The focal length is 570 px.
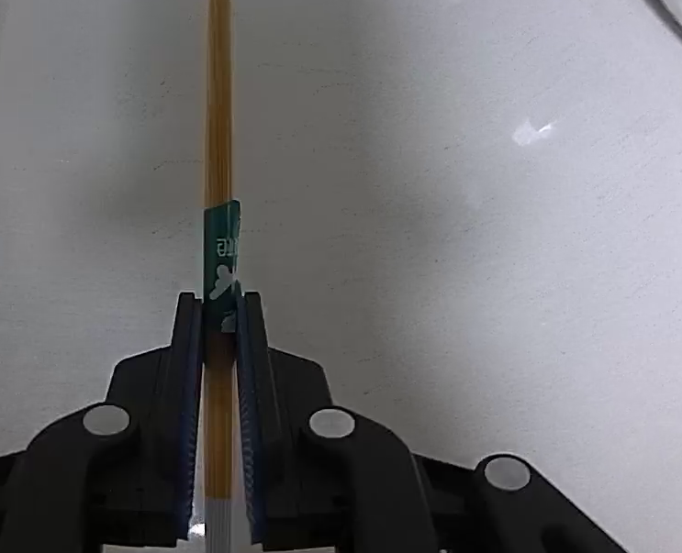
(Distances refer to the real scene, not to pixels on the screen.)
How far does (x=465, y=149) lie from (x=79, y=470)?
19.6 centimetres

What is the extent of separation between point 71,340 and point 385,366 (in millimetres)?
117

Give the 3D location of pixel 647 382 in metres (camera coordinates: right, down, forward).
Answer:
(0.148, 0.056, 0.240)

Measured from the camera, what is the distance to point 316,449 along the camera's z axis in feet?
0.270

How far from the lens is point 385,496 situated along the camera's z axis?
0.240ft

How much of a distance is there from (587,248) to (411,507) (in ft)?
0.645

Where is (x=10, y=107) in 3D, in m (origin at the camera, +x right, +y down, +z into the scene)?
(-0.130, -0.064, 0.189)

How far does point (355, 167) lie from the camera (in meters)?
0.216

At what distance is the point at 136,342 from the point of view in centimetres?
19.6

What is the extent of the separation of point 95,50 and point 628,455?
29.8cm

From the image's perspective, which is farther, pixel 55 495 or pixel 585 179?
pixel 585 179

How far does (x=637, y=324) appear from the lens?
0.240 m

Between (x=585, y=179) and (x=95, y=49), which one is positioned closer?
(x=95, y=49)

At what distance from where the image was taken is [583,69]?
242 millimetres

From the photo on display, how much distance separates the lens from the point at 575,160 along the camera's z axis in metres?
0.237

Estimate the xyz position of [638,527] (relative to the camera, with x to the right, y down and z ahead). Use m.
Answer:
(0.154, 0.131, 0.238)

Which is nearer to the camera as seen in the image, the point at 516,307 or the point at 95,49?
the point at 95,49

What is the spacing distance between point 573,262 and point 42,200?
0.219 m

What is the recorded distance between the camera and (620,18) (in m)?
0.251

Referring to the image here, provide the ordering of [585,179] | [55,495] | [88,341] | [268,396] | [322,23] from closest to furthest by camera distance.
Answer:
[55,495]
[268,396]
[88,341]
[322,23]
[585,179]

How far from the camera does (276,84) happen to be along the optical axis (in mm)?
211

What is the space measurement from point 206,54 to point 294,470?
0.580ft

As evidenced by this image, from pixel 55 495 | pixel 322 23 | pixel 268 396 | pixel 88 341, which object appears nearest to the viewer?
pixel 55 495
